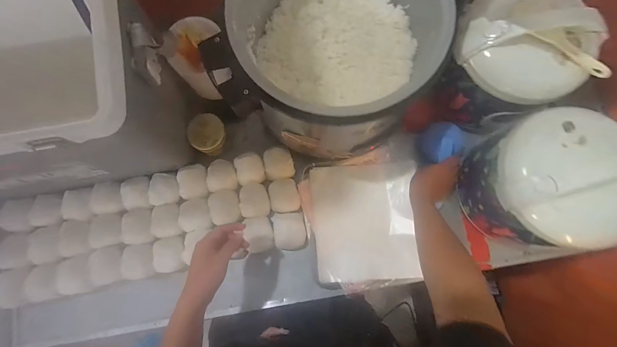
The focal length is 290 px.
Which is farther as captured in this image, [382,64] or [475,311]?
[382,64]

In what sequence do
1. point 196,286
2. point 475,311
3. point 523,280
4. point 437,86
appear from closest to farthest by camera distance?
point 475,311 < point 196,286 < point 437,86 < point 523,280

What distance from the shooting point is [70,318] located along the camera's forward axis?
706mm

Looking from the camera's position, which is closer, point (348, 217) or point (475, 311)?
point (475, 311)

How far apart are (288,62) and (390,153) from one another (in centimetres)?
32.1

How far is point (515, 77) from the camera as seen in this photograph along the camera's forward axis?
1.847ft

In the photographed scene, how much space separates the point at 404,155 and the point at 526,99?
258mm

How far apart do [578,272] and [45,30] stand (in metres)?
1.838

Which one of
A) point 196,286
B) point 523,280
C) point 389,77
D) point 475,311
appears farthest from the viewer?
point 523,280

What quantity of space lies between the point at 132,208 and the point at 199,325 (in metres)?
0.353

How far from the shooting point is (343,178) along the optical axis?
722 millimetres

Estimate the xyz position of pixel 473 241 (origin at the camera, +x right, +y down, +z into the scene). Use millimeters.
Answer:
(389, 160, 690)

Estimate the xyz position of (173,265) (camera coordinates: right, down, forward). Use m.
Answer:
(-0.306, 0.209, 0.661)

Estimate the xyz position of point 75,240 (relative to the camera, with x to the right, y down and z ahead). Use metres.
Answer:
(-0.535, 0.155, 0.671)

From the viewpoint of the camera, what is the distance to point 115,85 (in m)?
0.415

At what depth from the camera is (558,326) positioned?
1079 mm

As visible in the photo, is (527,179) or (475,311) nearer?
(475,311)

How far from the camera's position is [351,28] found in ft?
2.045

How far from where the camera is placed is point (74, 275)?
65.6 cm

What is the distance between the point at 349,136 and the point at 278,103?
0.643ft

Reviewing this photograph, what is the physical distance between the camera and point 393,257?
0.666 meters

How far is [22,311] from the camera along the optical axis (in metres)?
0.657

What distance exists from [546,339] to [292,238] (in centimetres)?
116.2
